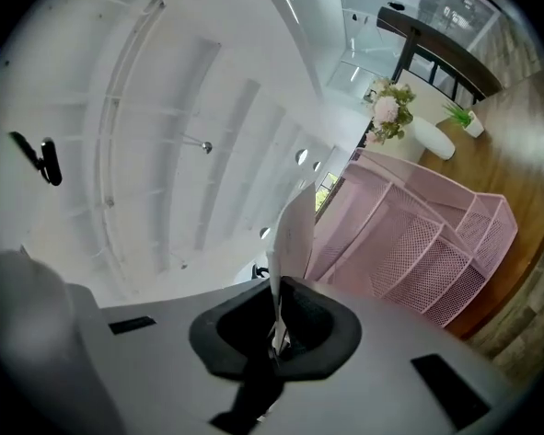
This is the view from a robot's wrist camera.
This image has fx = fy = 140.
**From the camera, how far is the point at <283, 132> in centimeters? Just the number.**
394

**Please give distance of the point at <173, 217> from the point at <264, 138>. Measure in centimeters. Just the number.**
317

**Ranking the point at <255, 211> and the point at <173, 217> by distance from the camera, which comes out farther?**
point at <255, 211>

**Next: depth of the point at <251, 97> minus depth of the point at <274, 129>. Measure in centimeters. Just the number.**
-113

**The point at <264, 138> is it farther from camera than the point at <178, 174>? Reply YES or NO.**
YES

